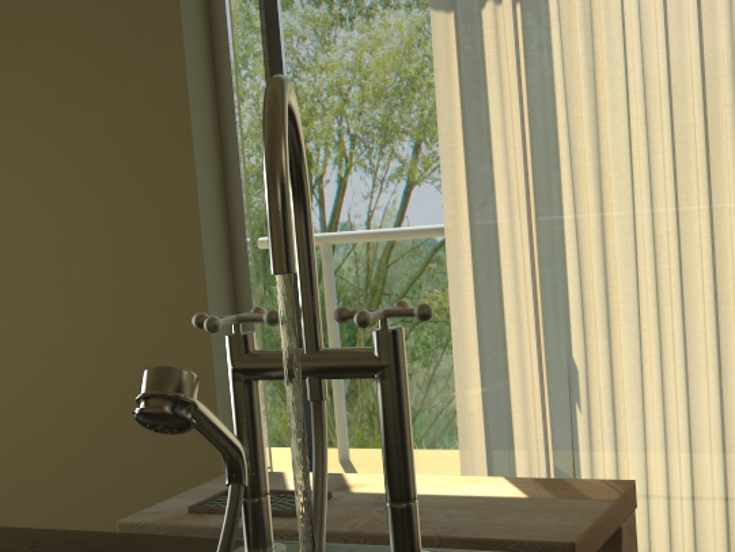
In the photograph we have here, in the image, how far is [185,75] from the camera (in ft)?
12.4

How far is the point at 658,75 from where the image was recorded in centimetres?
310

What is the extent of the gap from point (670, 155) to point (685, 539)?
102cm

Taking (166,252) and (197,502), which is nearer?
(197,502)

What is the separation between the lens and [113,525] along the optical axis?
4.06m

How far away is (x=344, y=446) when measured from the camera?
384 cm

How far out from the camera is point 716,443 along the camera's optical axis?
3.13 metres

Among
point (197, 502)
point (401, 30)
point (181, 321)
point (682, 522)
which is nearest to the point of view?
point (197, 502)

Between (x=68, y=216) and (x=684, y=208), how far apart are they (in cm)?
204

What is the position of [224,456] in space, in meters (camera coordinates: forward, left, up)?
(1.16, 0.14, -0.17)

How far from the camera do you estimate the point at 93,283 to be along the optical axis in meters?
4.01

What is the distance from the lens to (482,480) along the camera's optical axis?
2.94m

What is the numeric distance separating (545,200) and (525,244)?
135mm

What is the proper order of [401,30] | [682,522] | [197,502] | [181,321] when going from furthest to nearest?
[181,321] → [401,30] → [682,522] → [197,502]

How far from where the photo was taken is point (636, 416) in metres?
3.22

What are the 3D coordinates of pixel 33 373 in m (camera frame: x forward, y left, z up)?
(4.15, 1.14, -0.33)

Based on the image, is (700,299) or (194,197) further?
(194,197)

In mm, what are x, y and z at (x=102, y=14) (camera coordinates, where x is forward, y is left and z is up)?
(3896, 848, 838)

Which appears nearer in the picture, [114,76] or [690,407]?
[690,407]

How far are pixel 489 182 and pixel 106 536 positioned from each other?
2159 millimetres

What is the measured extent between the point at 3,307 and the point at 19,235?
0.26 m

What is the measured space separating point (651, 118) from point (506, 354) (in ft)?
2.47

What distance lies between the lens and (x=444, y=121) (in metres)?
3.37
